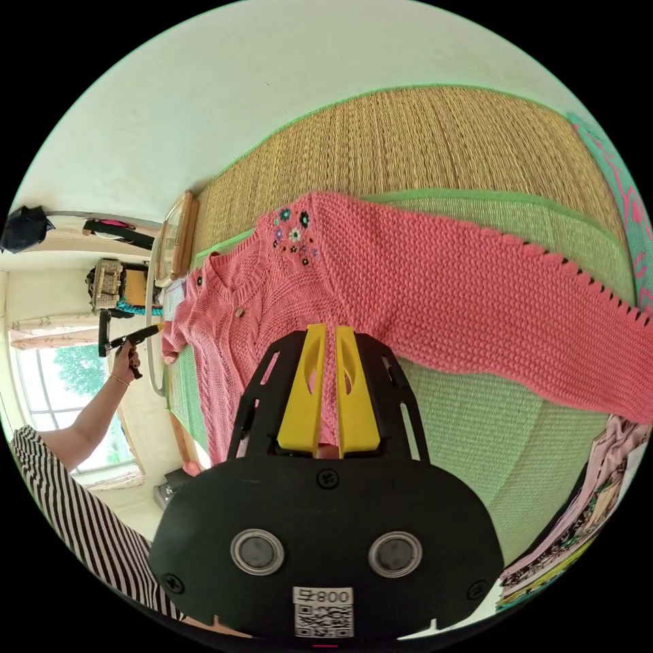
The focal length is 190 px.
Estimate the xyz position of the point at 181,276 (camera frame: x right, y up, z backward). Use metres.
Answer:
(-0.450, 0.171, -0.471)

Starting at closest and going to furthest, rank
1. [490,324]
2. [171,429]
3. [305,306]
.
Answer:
[490,324] → [305,306] → [171,429]

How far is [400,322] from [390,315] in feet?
0.041

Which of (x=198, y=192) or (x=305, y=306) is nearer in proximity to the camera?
(x=305, y=306)

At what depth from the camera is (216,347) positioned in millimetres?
326

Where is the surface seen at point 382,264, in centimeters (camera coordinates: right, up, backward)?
(5.5, 6.7, -18.0)

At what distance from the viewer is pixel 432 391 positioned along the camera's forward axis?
174 millimetres

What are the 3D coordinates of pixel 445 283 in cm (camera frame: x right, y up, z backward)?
(10.9, 4.4, -15.2)

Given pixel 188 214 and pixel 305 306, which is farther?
pixel 188 214

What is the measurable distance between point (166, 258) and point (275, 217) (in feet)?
2.047

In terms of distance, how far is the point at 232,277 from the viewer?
323 mm

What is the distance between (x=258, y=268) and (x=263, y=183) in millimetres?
186

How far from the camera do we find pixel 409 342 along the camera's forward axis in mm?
167

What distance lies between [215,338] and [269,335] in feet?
0.493

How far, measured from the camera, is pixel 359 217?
17.9cm

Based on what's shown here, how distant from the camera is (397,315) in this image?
0.572 feet

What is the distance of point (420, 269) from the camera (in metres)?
0.162

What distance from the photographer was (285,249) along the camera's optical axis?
245mm

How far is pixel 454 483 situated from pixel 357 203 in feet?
0.774

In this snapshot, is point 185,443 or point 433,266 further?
point 185,443

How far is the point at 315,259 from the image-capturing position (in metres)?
0.220

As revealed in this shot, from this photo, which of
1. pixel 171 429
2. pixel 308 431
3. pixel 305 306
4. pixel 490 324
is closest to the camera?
pixel 308 431

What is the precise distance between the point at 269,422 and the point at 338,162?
31.4 centimetres
